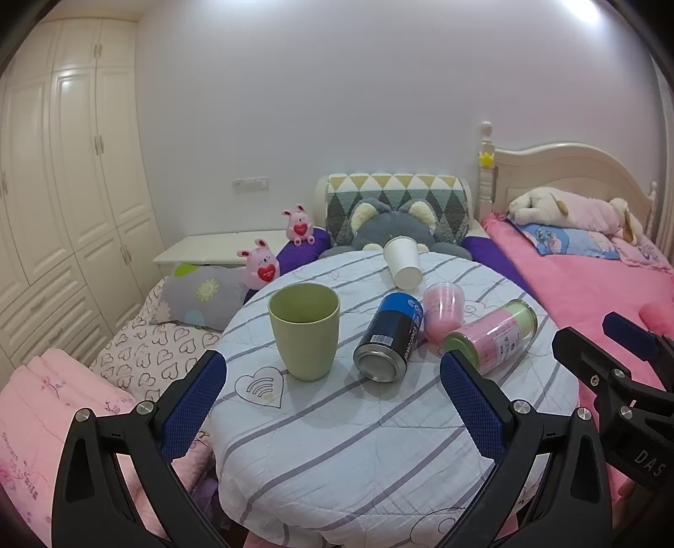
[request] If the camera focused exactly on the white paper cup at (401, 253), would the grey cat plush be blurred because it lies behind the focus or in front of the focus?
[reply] behind the focus
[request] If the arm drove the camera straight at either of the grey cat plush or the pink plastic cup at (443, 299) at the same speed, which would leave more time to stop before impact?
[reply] the grey cat plush
